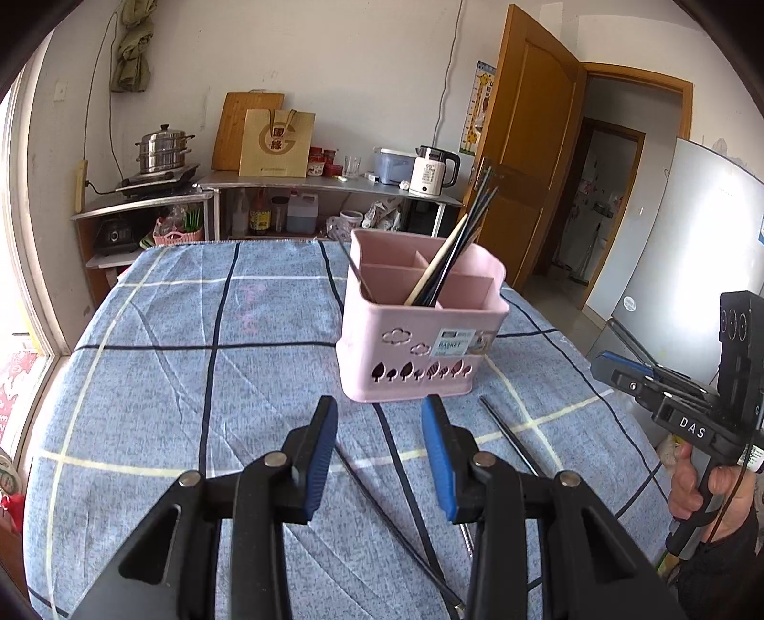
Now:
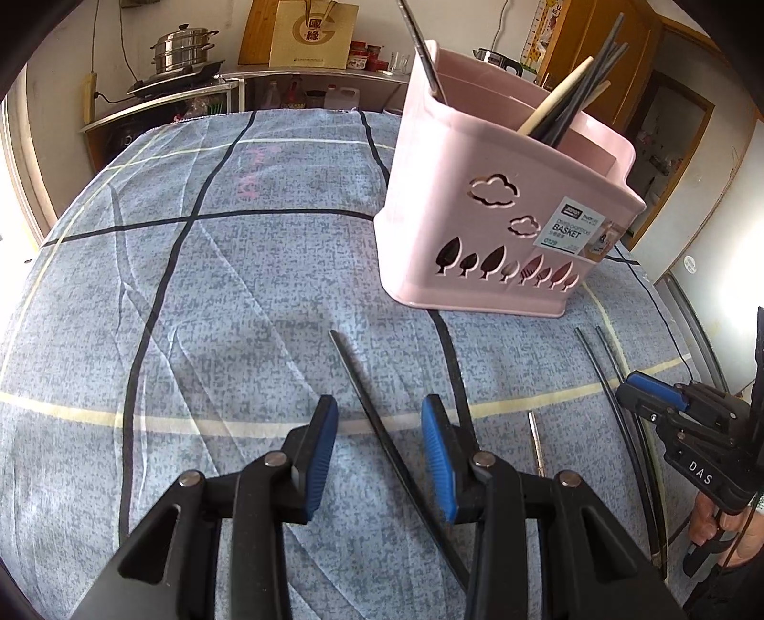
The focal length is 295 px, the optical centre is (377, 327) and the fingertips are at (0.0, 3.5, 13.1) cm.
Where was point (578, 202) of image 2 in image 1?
[451, 328]
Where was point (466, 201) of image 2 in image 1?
[382, 345]
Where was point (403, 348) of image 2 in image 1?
[358, 426]
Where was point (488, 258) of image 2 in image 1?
[403, 369]
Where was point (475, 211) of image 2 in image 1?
[388, 348]
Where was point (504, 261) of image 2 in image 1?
[413, 369]
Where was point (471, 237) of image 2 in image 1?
[389, 361]
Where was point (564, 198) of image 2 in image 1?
[441, 329]
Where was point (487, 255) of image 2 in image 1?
[401, 368]
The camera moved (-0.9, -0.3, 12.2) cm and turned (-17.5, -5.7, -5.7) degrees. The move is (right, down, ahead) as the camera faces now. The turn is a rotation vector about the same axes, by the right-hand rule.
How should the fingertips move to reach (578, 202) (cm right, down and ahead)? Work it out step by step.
Match in image 1: (451, 328)
Lens distortion: too large to triangulate
Estimated depth: about 11.3 cm
Right of the camera: about 10.1 cm
Down from the camera: about -6.3 cm
From the fingertips = (right, down, depth) - fingertips = (10.1, -6.3, 11.3) - (0.0, 3.5, 13.1) = (10.1, -9.8, -1.8) cm
Between the fingers? no
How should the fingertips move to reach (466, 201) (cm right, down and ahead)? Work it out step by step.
Match in image 1: (382, 345)
Lens distortion: too large to triangulate
Estimated depth: about 11.8 cm
Right of the camera: about 4.0 cm
Down from the camera: about -5.6 cm
From the fingertips = (right, down, depth) - fingertips = (4.0, -5.6, 11.8) - (0.0, 3.5, 13.1) = (4.0, -9.1, -1.3) cm
Between the fingers? no
